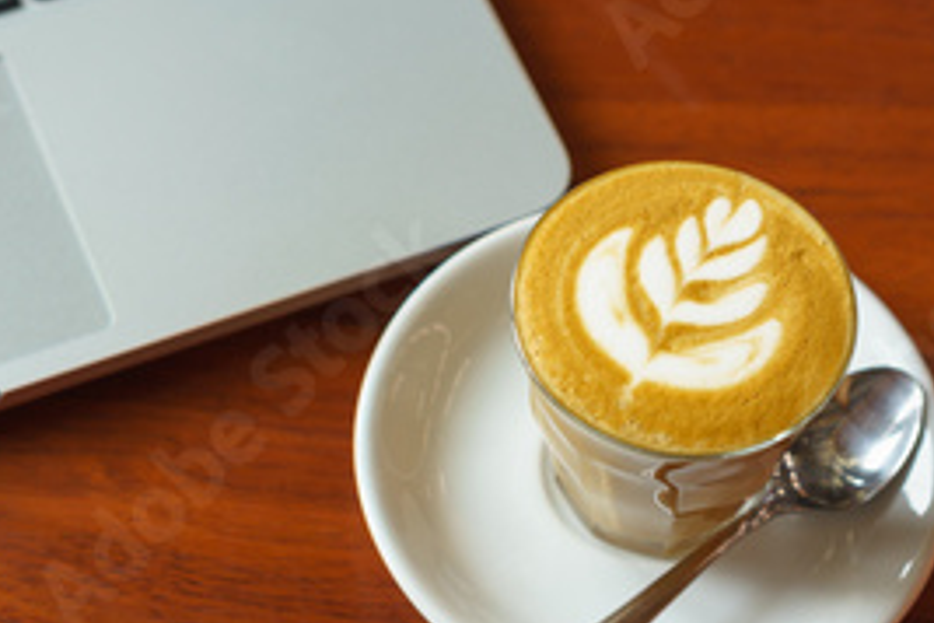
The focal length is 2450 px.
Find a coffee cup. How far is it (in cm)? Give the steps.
Position in the image: (676, 344)
Endpoints: (631, 547), (715, 166)
Size in pixels = √((715 − 631)² + (547 − 166)²) = 390 px
Real size ≈ 7.6 cm
Distance = focal length × real size / size in pixels = 2450 × 7.6 / 390 = 47.7 cm
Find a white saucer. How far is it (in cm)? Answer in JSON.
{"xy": [571, 579], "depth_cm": 51.5}
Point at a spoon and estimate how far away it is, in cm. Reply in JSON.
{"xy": [792, 488], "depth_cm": 51.3}
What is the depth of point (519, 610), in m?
0.510
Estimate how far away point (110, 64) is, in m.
0.546
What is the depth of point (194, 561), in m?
0.523
